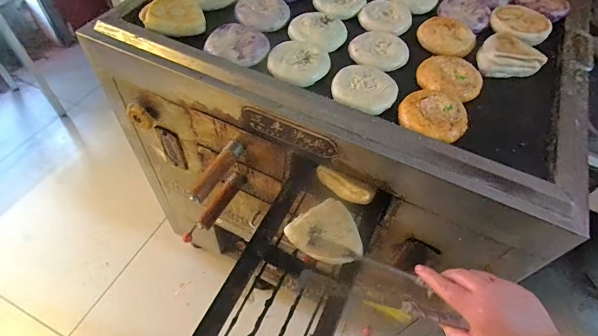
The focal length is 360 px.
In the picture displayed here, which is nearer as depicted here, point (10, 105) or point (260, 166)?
point (260, 166)

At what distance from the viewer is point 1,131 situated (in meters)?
1.83

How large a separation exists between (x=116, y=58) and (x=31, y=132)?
5.576ft

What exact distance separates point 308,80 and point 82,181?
5.201 feet

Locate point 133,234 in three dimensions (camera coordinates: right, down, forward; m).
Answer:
(-0.854, 0.344, 1.842)

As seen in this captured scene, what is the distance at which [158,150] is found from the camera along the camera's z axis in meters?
0.83

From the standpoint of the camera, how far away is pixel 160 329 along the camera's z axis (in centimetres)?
125.1

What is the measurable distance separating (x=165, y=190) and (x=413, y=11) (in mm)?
775

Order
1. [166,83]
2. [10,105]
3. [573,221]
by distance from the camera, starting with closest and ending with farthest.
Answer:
[573,221], [166,83], [10,105]

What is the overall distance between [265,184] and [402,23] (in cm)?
40.8

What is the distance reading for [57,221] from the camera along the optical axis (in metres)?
1.50

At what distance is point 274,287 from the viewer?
0.54m

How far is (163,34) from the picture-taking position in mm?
637

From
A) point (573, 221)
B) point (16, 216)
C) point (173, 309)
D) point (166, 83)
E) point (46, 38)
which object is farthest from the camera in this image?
point (46, 38)

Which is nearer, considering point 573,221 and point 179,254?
point 573,221

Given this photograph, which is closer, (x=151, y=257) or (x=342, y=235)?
(x=342, y=235)

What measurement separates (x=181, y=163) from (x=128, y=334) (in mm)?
766

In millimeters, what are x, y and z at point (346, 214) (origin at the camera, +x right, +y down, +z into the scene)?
(79, 77, 592)

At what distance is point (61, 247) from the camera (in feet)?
4.73

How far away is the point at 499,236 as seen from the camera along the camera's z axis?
53.1 centimetres

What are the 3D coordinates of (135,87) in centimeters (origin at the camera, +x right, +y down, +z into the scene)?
(-31.1, -15.3, 68.0)

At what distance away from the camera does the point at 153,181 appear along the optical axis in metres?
1.00

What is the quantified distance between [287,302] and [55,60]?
229.4 centimetres
